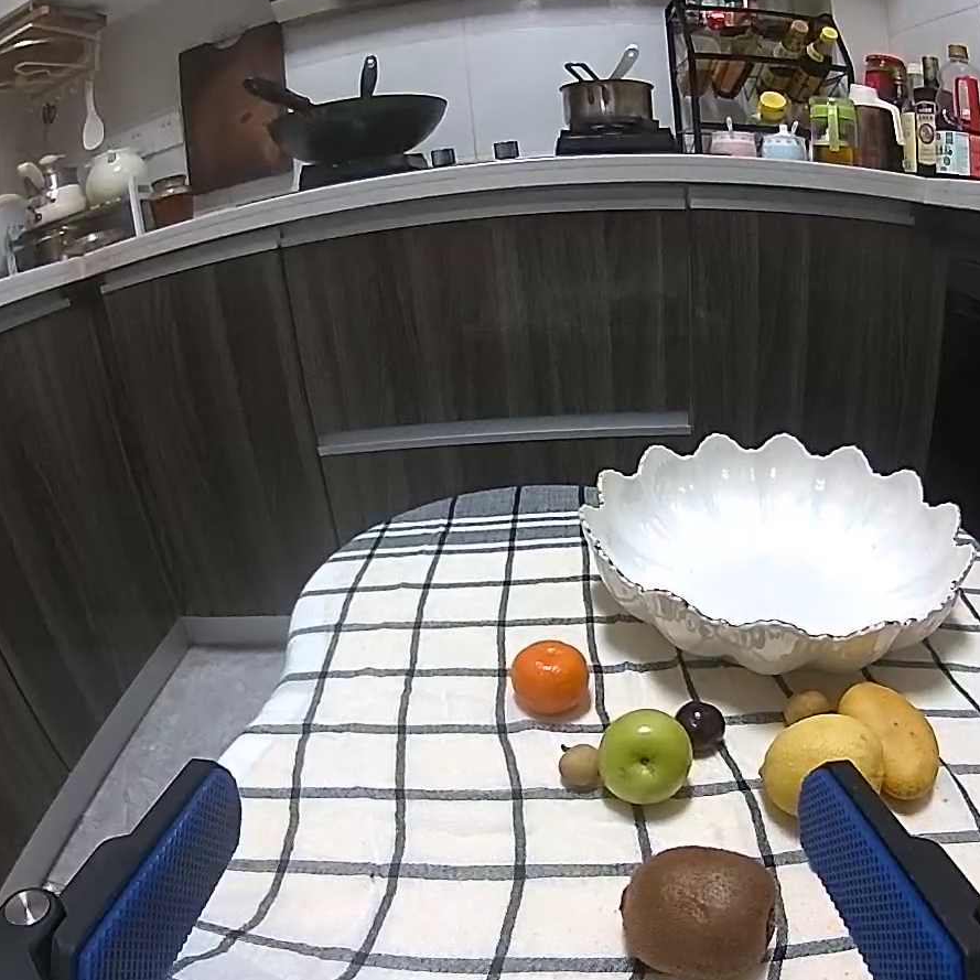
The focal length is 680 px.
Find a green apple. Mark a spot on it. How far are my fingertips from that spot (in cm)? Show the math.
Where the fingertips would meet: at (517, 750), depth ≈ 13.1 cm
Green apple: at (646, 751), depth ≈ 32.0 cm
Forward = object depth - fingertip depth = 32.0 - 13.1 = 18.9 cm
Right of the fingertips ≈ 6.3 cm
Down from the fingertips ≈ 5.2 cm
Total distance = √(forward² + right² + down²) = √(18.9² + 6.3² + 5.2²) = 20.6 cm
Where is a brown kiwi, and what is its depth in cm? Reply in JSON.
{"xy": [695, 905], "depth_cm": 23.1}
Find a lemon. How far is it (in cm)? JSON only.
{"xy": [811, 741], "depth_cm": 29.5}
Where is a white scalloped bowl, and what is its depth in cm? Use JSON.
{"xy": [775, 557], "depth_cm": 52.7}
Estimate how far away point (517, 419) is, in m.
1.020
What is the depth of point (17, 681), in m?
0.788
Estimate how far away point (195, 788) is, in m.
0.091
